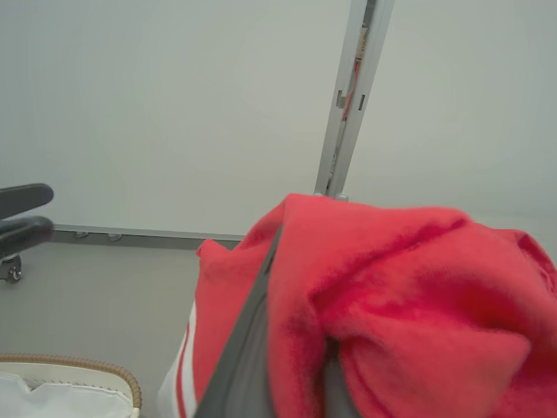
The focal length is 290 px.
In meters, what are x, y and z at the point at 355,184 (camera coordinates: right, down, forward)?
(0.212, -0.066, 0.781)

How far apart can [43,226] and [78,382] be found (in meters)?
0.453

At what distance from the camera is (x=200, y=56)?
1.949 feet

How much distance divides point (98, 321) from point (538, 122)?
3.867 feet

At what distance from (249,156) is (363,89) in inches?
12.36

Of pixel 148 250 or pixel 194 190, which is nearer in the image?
pixel 194 190

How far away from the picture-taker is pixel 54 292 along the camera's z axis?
0.689 m

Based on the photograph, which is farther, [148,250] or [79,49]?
[148,250]

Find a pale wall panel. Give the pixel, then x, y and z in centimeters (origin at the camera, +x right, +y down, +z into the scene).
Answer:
(152, 116), at (-28.4, -20.9, 65.1)

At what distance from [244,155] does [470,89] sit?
0.570 m

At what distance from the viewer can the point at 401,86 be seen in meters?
0.651

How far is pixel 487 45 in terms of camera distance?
609 millimetres

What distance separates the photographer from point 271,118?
26.40 inches

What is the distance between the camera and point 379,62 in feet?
2.053

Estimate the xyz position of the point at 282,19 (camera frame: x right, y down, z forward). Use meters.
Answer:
(0.009, -0.383, 0.570)

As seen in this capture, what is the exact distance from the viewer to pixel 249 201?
78.0 centimetres

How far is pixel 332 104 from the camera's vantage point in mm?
665
